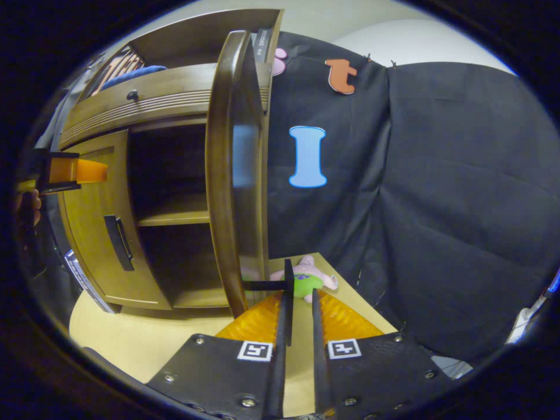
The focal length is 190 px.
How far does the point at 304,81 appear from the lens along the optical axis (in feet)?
2.161

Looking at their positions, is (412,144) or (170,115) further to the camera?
(412,144)

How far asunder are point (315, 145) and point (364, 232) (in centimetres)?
61.1

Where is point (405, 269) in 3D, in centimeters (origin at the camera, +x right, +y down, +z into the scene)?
(62.5, 34.3, 74.4)

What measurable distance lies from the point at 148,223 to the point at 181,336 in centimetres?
39.4

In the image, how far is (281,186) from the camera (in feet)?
2.592

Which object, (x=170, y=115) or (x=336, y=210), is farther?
(x=336, y=210)

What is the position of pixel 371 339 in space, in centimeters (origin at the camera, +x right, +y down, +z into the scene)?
(4.0, 6.8, 5.9)

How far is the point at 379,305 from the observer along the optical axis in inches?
35.96

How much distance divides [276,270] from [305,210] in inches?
13.10

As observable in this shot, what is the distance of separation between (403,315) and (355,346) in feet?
3.560

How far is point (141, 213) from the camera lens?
0.379m

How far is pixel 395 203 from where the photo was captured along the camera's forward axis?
31.32 inches

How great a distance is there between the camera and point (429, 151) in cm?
58.3

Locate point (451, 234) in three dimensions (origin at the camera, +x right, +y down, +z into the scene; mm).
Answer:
(688, 110, 513)

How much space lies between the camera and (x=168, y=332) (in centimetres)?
38.1

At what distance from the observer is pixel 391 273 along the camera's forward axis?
2.762 feet

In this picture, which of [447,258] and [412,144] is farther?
[412,144]

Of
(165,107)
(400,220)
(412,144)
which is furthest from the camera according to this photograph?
(400,220)

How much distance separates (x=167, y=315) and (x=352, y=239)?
97.3 centimetres

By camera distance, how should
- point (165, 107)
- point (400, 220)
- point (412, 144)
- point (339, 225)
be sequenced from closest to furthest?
point (165, 107), point (412, 144), point (400, 220), point (339, 225)

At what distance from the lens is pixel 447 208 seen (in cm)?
53.1

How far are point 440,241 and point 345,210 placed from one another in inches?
19.87
